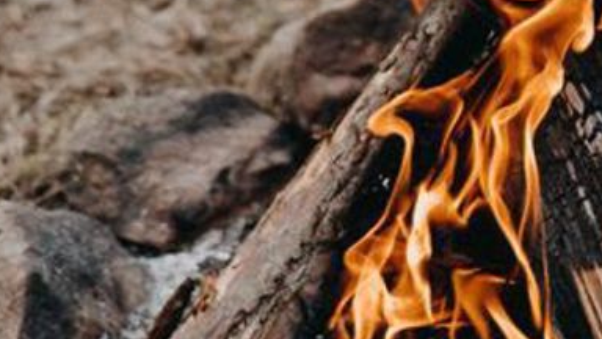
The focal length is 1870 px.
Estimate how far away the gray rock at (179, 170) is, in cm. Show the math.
Opposite edges: (59, 170), (292, 170)
True size ≈ 34.9 cm
Size in pixels = 292 − 59 = 233 px
Distance = focal length × true size / size in pixels = 1870 × 34.9 / 233 = 280.1 cm
